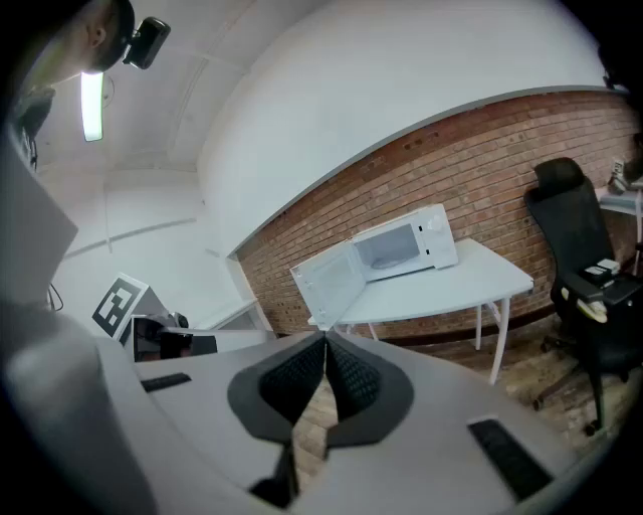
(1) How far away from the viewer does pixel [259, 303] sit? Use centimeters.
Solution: 223.6 cm
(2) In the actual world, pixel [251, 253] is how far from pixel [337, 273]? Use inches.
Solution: 65.5 in
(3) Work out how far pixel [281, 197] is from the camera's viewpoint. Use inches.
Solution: 46.9 in
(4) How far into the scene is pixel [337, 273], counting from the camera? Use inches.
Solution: 24.5 in
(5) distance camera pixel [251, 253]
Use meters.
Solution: 1.932 m
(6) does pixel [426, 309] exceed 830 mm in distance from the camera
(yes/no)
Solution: no
